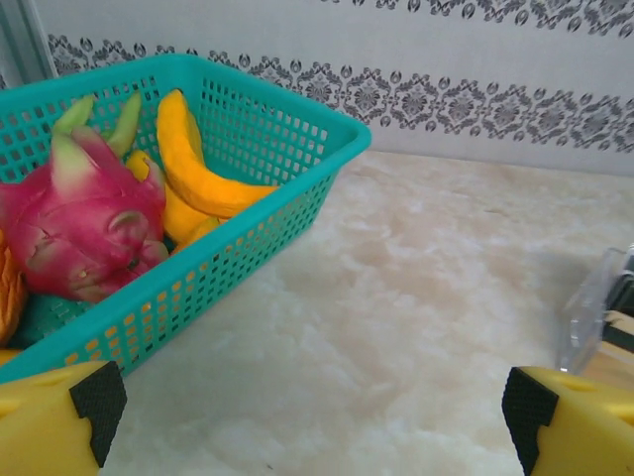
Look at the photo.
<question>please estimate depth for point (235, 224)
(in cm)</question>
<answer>About 23.2 cm from the camera.</answer>
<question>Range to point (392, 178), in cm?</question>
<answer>48.0 cm.</answer>
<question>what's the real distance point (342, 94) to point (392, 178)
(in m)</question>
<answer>Roughly 0.121 m.</answer>
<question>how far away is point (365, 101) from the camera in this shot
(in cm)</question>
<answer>Roughly 48.5 cm.</answer>
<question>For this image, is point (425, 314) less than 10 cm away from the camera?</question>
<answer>Nope</answer>
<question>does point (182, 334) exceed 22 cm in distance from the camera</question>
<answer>Yep</answer>
